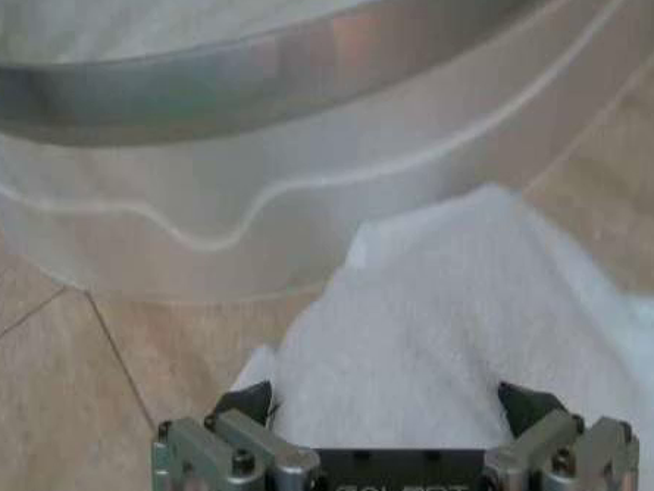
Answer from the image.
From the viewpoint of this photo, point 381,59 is 0.43 meters away.
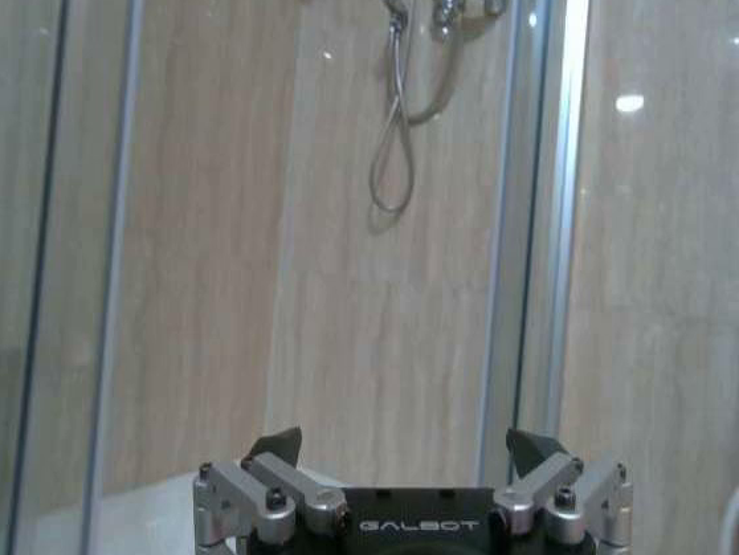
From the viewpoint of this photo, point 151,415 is 1.06 meters away.
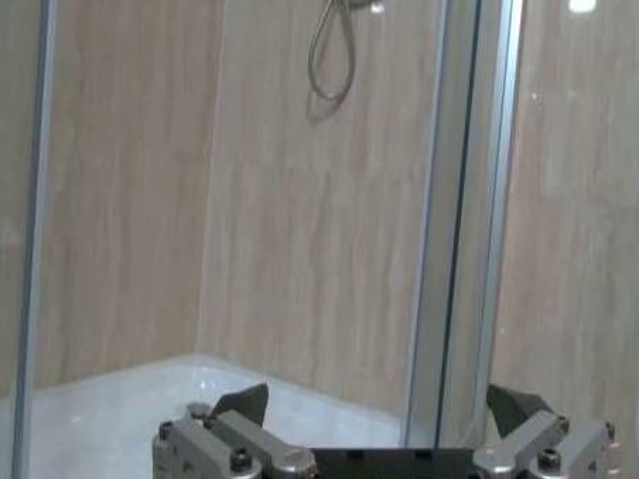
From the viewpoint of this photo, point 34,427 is 0.96 meters away.
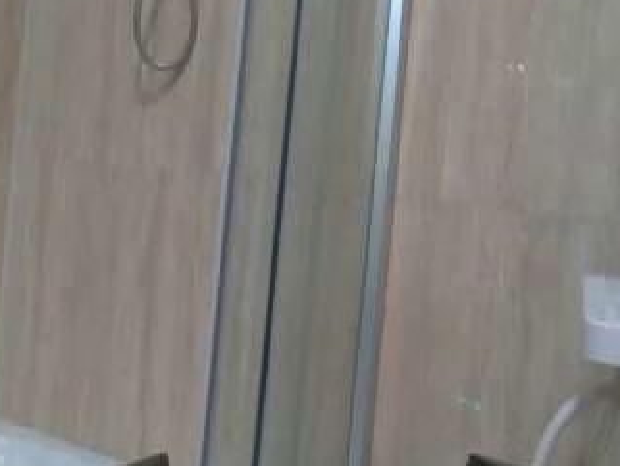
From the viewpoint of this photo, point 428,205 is 1.08 meters away.
